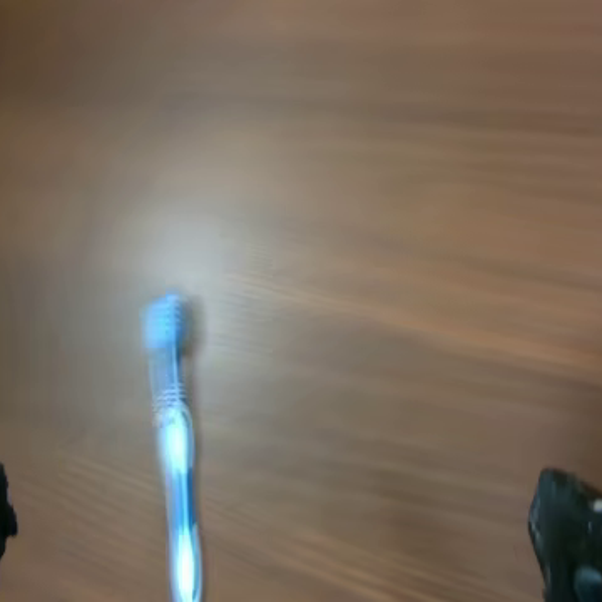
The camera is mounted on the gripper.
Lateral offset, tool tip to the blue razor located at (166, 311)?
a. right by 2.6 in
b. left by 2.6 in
b.
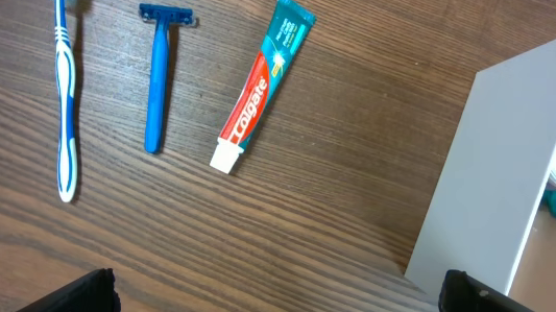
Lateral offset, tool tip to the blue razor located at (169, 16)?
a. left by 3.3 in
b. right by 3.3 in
a.
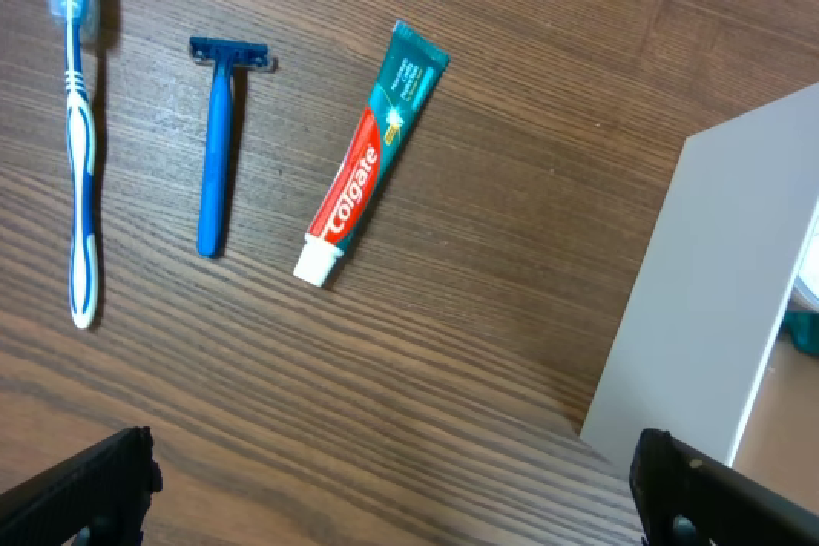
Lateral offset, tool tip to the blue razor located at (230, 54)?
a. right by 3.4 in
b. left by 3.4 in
b.
